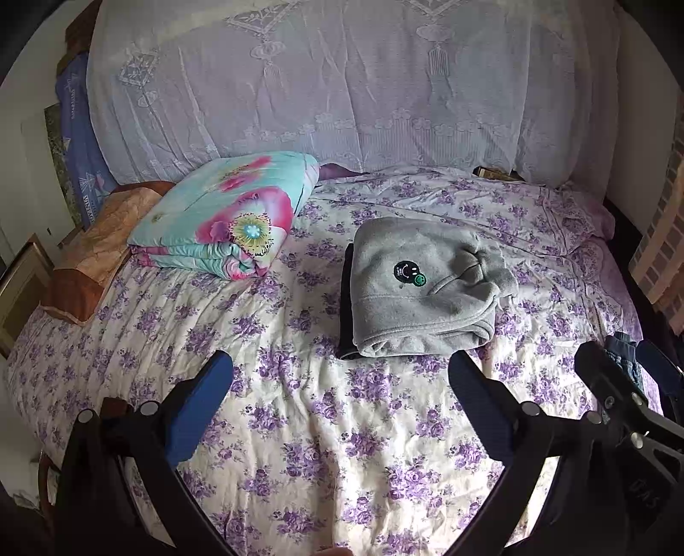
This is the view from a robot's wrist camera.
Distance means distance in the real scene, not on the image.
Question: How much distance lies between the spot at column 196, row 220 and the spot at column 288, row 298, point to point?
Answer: 10.8 inches

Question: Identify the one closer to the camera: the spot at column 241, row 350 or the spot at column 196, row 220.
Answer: the spot at column 241, row 350

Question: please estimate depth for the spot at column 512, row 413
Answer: 2.4 inches

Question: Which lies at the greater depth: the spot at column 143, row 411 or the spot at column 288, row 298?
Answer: the spot at column 288, row 298

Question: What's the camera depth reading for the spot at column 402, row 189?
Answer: 26.2 inches

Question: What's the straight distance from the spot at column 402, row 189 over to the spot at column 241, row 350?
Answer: 21.9 inches

